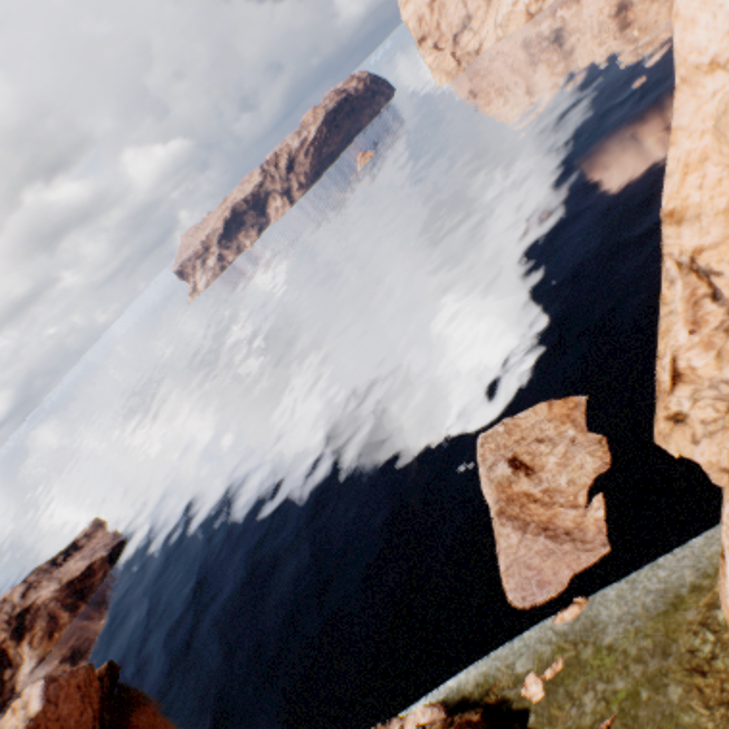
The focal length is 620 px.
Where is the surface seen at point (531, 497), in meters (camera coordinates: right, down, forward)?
(10.09, 7.82, 35.59)

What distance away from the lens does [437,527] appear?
42.0m

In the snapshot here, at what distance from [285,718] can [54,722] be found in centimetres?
2469

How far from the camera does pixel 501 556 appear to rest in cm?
3403

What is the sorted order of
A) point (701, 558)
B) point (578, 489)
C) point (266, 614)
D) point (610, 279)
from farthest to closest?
1. point (266, 614)
2. point (610, 279)
3. point (578, 489)
4. point (701, 558)

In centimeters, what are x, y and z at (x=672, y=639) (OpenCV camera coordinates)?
(1252, 1109, 2371)

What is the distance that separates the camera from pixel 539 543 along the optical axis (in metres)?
32.8

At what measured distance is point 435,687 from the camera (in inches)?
1311

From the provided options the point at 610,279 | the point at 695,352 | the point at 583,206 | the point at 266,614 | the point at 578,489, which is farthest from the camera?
the point at 583,206

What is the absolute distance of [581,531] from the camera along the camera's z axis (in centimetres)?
3218

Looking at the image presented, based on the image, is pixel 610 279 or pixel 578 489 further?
pixel 610 279

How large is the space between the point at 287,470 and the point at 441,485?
85.8 feet

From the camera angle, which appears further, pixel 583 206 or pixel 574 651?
pixel 583 206

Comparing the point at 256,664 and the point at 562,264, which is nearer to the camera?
the point at 256,664

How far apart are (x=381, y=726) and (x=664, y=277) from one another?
89.2 ft

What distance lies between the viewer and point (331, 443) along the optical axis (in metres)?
63.3

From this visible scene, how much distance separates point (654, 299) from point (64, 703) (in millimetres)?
57816

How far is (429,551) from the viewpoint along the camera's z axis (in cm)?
4105

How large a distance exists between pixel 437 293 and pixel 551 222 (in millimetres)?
14962

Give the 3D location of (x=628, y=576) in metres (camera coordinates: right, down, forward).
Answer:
(12.96, 10.28, 28.81)

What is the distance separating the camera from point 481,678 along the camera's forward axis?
30901 millimetres

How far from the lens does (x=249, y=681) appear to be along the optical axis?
46809mm

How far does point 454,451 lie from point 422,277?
33668mm
